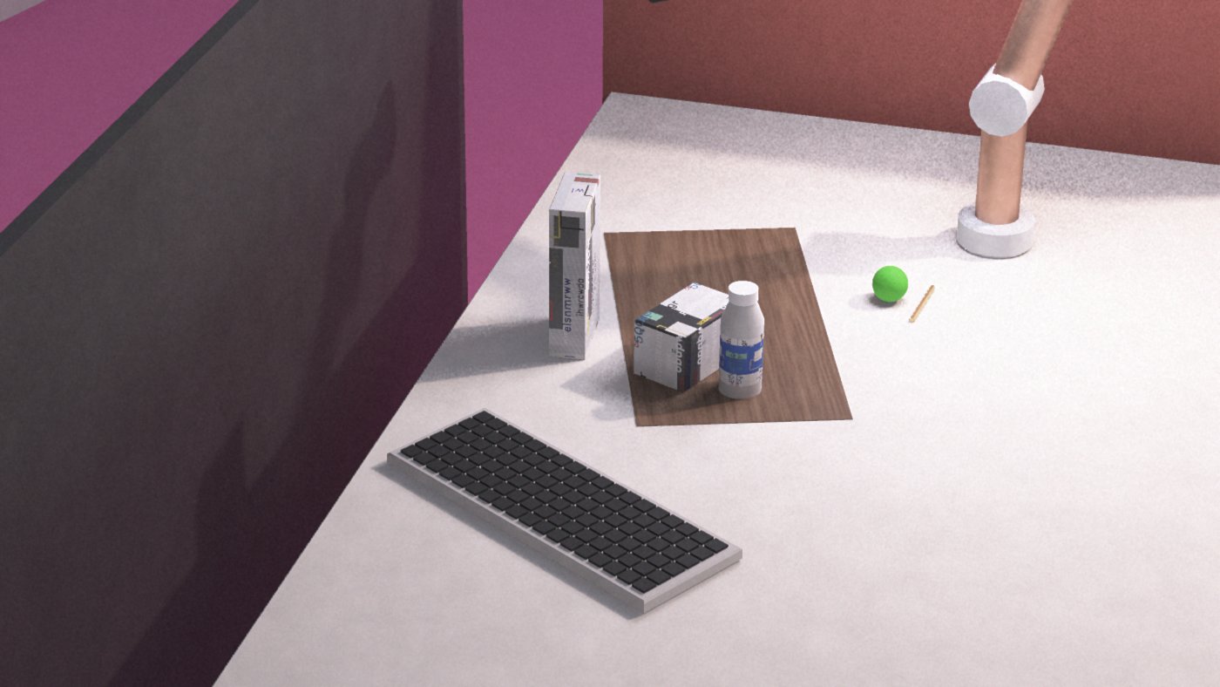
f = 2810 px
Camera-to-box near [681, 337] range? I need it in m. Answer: Somewhere near 2.87 meters.
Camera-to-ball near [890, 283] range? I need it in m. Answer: Somewhere near 3.05 meters.
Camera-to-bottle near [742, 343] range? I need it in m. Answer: Somewhere near 2.85 meters.
